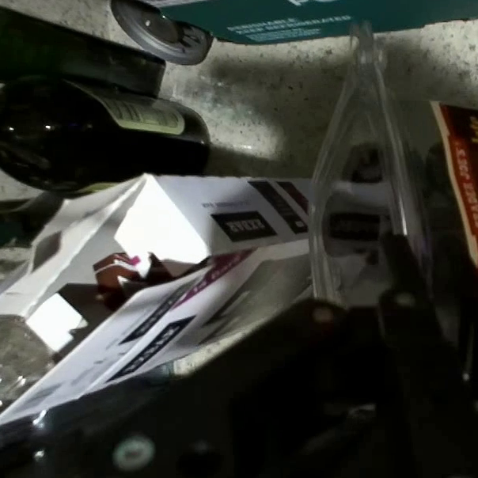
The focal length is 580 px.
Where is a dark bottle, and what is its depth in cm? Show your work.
Position in the image: (74, 138)
Edge pixels: (53, 190), (72, 82)
Apparent size = √((72 − 53)² + (190 − 82)²) = 110 px
Physical size ≈ 8.6 cm
Depth = focal length × physical size / apparent size = 580 × 8.6 / 110 = 45.3 cm
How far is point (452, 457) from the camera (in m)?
0.074
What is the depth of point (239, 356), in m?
0.107
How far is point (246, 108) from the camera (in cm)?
57.3
